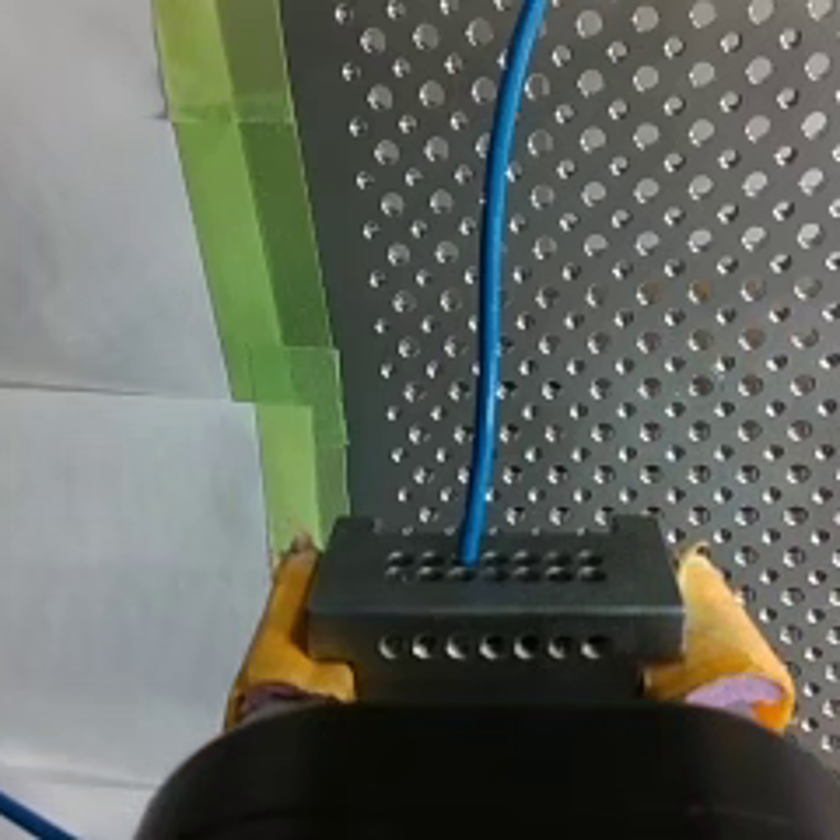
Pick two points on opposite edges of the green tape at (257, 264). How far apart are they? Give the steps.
Real size ≈ 4.7 cm
Edge pixels: (209, 277), (316, 259)
Size in the image = √((316 − 209)² + (277 − 259)²) = 109 px
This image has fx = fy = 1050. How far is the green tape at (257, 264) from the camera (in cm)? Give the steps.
Depth = focal length × real size ÷ size in the image = 1050 × 4.7 ÷ 109 = 45.3 cm
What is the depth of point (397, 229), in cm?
42.2
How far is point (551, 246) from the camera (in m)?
0.416
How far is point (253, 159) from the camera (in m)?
0.419
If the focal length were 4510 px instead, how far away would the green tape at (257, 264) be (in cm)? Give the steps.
Depth = focal length × real size ÷ size in the image = 4510 × 4.7 ÷ 109 = 194.5 cm
